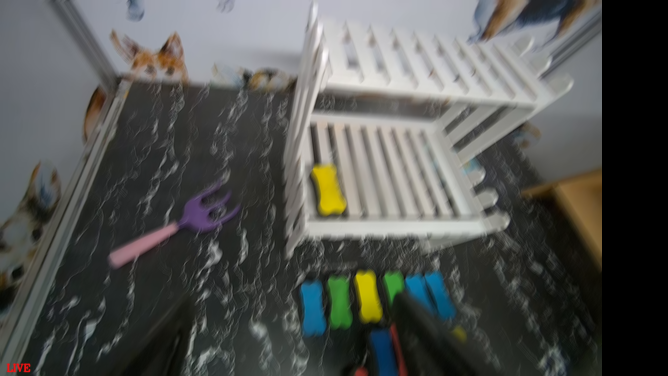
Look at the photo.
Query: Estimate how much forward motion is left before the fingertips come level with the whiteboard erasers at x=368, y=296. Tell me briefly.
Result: 178 mm forward.
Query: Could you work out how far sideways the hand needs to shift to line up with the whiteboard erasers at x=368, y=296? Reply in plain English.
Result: Roughly 128 mm to the right for the whiteboard erasers at x=368, y=296.
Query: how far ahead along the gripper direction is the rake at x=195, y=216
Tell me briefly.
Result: Estimated 258 mm.
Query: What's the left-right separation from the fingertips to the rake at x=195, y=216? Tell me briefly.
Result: 182 mm to the left.
